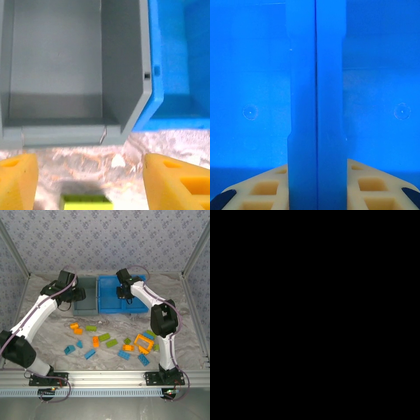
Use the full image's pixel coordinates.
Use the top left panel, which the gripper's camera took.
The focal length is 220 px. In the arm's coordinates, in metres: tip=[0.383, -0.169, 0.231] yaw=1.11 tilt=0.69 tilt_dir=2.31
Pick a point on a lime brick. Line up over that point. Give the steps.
Lime brick: at (85, 207)
Going straight down, the gripper lands at: (49, 141)
Error right in the picture ≈ 0.048 m
Error up in the picture ≈ -0.080 m
Picture right, in the arm's axes = (cos(yaw), sin(yaw)) = (cos(1.11), sin(1.11)) = (0.445, 0.896)
Picture up, in the arm's axes = (-sin(yaw), cos(yaw)) = (-0.896, 0.445)
Move = error right · picture right + error up · picture up = 0.048 · (0.445, 0.896) + (-0.080) · (-0.896, 0.445) = (0.093, 0.007) m
Target = tip + move = (0.383, -0.169) + (0.093, 0.007) = (0.476, -0.162) m
Length of the move = √(0.093² + 0.007²) = 0.093 m
Lined up before the move (within 0.02 m)? 0.093 ≥ 0.02, so no
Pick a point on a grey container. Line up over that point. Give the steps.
Grey container: at (68, 136)
Going straight down, the gripper lands at: (49, 141)
Error right in the picture ≈ 0.019 m
Error up in the picture ≈ 0.006 m
Picture right, in the arm's axes = (cos(yaw), sin(yaw)) = (cos(1.11), sin(1.11)) = (0.445, 0.896)
Picture up, in the arm's axes = (-sin(yaw), cos(yaw)) = (-0.896, 0.445)
Move = error right · picture right + error up · picture up = 0.019 · (0.445, 0.896) + 0.006 · (-0.896, 0.445) = (0.003, 0.020) m
Target = tip + move = (0.383, -0.169) + (0.003, 0.020) = (0.386, -0.149) m
Length of the move = √(0.003² + 0.020²) = 0.02022 m
Lined up before the move (within 0.02 m)? 0.02022 ≥ 0.02, so no
